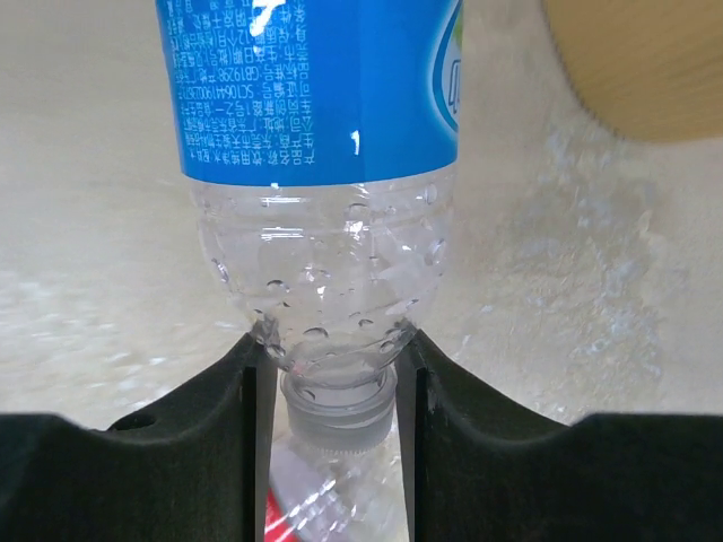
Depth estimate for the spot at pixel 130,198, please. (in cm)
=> The spot at pixel 130,198 sits about 23 cm away.
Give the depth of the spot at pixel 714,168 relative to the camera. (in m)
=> Somewhere near 0.26 m.
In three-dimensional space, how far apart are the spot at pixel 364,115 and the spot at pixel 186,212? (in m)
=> About 0.17 m, straight-line.
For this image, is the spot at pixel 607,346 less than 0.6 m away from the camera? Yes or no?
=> yes
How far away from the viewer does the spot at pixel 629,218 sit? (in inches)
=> It's 10 in away.
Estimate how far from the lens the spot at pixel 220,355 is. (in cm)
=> I'd estimate 24 cm.
